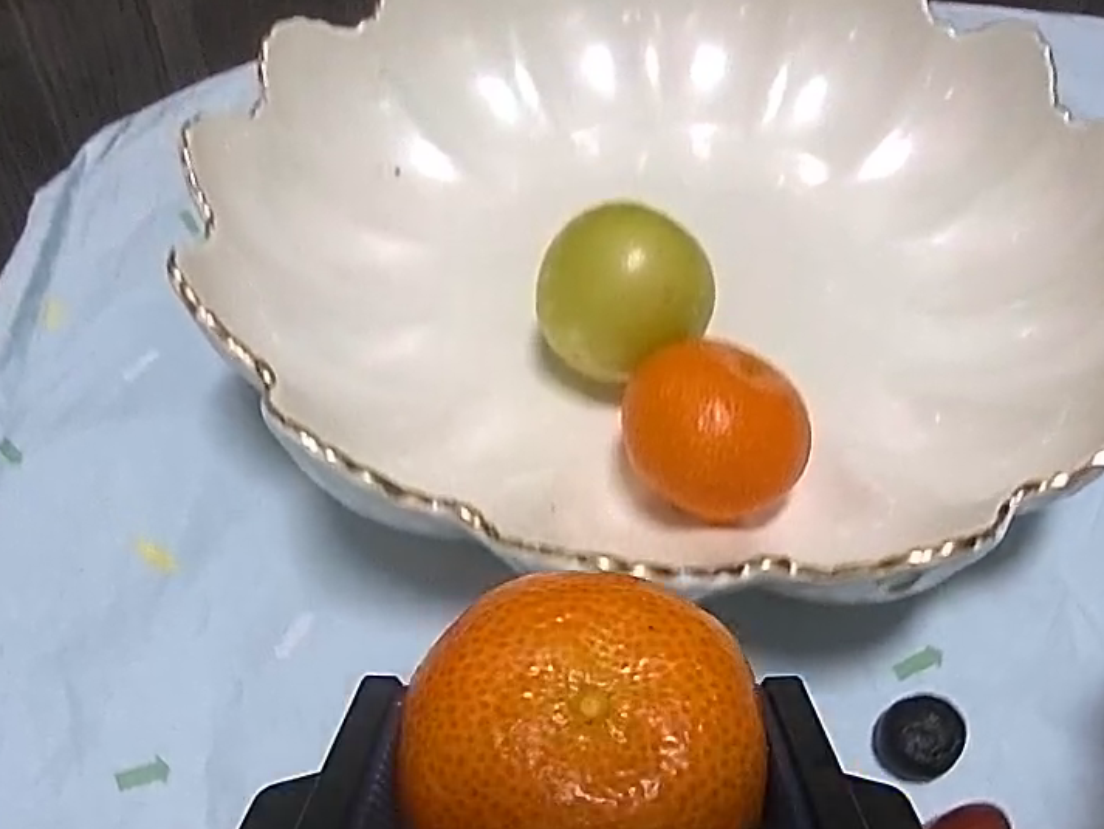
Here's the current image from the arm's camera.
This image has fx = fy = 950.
Q1. Report the vector from the camera to the mandarin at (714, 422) as three numbers in centimeters, with axes x right, y down, z forward.
A1. (3.0, -0.8, 21.3)

